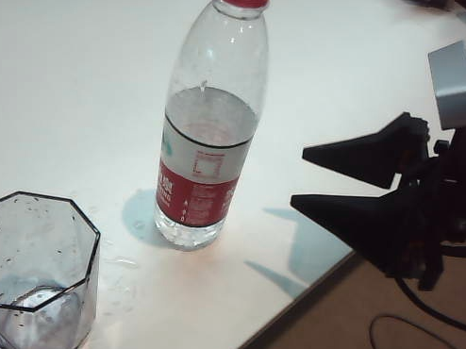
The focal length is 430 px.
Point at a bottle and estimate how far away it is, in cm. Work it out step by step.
Pixel: (213, 108)
Opposite edges: (165, 116), (255, 128)
Apparent span = sqrt((255 - 165)**2 + (128 - 116)**2) = 91 px
Actual span ~ 6.1 cm
Depth = focal length * actual span / apparent span = 430 * 6.1 / 91 = 28.8 cm
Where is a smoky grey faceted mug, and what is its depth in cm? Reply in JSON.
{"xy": [21, 257], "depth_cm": 29.7}
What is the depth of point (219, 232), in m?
0.39
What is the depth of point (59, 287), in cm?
33.8
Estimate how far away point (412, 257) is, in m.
0.28
